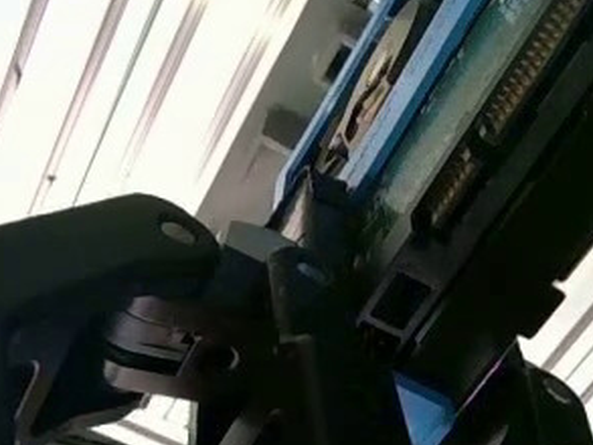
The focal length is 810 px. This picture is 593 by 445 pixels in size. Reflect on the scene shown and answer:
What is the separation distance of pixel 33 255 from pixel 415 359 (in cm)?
6.0

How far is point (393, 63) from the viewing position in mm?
184

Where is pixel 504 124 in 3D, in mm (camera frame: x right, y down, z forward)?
(30, -14, 116)

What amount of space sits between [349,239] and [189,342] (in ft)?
0.149

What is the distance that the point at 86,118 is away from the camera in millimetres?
506

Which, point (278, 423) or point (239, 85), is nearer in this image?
point (278, 423)

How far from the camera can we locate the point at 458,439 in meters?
0.125

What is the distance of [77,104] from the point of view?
0.503 m

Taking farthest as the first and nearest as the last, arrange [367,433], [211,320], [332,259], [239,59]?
[239,59]
[332,259]
[211,320]
[367,433]

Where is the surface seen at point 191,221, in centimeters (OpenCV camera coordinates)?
(-1.5, 0.0, 11.7)

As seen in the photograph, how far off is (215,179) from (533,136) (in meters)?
0.406

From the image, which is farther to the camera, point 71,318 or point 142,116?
point 142,116

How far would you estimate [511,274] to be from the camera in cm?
11.9

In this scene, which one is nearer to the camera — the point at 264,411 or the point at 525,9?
the point at 264,411

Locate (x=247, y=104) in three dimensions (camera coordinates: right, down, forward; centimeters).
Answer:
(-2.9, -7.0, 49.5)

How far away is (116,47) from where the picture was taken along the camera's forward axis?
1.597 ft

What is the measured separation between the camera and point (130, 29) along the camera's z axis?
1.583 ft

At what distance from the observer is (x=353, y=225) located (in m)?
0.151

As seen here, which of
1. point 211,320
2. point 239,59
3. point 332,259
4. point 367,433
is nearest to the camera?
point 367,433

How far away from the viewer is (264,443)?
0.093 meters

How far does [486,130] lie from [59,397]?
0.069 meters

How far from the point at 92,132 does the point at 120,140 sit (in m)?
0.018
